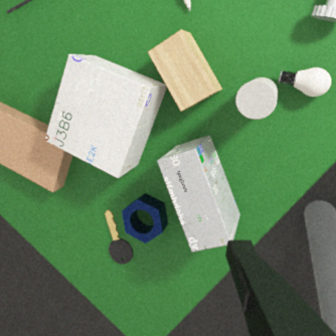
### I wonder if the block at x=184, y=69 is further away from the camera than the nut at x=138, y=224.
No

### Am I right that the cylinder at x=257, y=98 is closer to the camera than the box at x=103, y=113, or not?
Yes

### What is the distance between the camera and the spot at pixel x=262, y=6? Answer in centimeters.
29.1

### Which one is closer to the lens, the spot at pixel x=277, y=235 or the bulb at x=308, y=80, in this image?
bulb at x=308, y=80

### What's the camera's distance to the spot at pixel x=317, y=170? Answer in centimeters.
31.5

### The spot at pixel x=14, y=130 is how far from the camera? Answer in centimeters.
36.6

